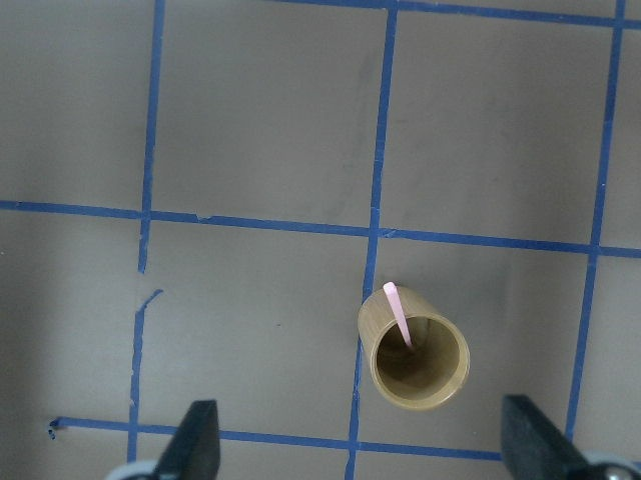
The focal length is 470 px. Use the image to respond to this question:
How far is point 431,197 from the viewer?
1.615ft

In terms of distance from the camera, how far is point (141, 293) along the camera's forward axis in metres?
0.50

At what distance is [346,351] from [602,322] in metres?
0.28

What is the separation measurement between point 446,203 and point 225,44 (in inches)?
11.17

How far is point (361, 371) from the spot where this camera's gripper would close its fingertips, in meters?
0.36

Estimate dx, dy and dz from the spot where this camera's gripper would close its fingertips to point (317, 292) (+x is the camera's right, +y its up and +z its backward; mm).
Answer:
(-17, 1, -341)

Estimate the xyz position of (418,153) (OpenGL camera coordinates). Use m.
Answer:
(0.100, 0.091, -0.489)

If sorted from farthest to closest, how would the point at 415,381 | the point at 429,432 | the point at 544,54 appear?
the point at 429,432
the point at 544,54
the point at 415,381

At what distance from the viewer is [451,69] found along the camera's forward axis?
0.48m

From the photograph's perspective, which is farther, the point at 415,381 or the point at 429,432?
the point at 429,432

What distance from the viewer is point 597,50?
47.9 cm

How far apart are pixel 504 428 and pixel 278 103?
0.41 metres

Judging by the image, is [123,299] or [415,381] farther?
[123,299]

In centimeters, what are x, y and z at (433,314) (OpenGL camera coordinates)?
(8.8, -6.0, -37.3)

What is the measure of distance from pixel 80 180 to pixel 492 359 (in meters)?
0.48

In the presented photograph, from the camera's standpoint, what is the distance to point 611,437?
0.51 metres

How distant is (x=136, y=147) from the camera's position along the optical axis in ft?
1.61

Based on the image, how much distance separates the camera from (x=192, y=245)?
0.50 meters

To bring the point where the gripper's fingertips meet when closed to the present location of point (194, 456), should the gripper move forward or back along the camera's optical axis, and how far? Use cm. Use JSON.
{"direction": "back", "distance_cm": 4.2}

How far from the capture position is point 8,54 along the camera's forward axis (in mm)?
487

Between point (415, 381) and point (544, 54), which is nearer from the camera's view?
point (415, 381)

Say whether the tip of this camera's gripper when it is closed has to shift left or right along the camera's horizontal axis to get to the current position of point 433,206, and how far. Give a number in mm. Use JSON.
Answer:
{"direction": "right", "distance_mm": 105}

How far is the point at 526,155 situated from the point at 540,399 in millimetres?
265

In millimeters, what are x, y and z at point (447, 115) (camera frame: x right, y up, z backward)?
(130, 130, -486)

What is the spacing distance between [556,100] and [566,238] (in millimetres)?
145

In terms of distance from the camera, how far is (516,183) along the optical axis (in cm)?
49.0

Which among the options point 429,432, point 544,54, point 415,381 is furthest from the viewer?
point 429,432
